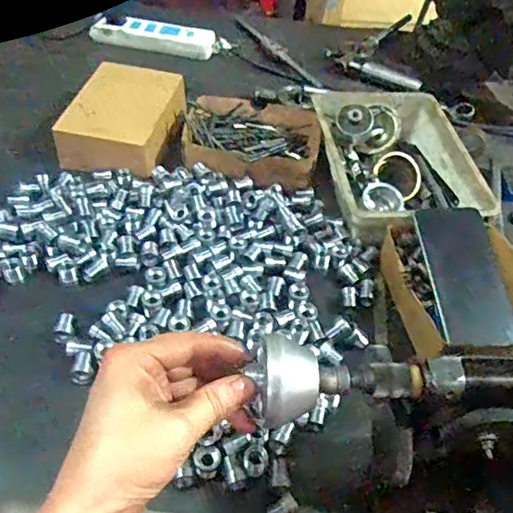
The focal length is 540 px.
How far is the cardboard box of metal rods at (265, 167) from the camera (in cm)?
71.7
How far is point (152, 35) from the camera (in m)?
0.893
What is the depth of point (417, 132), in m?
0.656
